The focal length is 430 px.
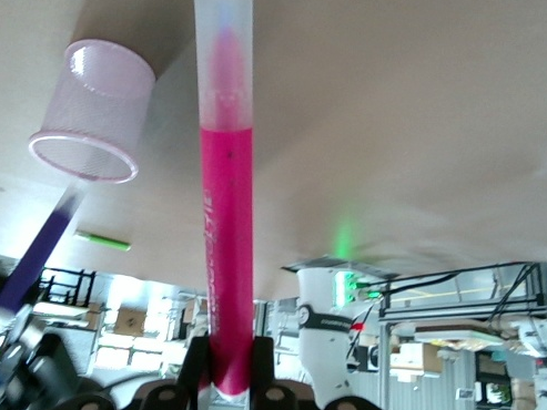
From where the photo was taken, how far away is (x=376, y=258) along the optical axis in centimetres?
92.4

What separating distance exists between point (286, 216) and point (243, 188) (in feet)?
1.989

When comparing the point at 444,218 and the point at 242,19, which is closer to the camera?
the point at 242,19

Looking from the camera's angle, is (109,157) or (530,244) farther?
(530,244)

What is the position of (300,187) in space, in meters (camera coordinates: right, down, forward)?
(0.037, -0.024, 0.611)

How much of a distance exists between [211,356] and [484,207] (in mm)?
565

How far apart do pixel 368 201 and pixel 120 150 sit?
0.388 meters

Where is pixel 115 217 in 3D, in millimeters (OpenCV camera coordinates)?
(-310, 25, 835)

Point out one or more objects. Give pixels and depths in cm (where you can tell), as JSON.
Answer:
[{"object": "holder", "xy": [95, 110], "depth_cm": 34.7}, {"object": "magenta pen", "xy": [224, 217], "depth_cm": 12.5}, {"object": "purple pen", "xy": [43, 250]}]

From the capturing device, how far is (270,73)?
38.2 cm

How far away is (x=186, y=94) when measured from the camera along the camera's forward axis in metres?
0.423

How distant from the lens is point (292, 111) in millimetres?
435

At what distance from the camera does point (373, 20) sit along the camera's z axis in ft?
1.031

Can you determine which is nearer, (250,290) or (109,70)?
(250,290)

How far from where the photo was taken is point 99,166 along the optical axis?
397mm

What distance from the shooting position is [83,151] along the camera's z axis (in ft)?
1.256

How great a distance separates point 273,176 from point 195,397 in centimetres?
46.8

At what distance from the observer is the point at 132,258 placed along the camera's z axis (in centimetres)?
118.2
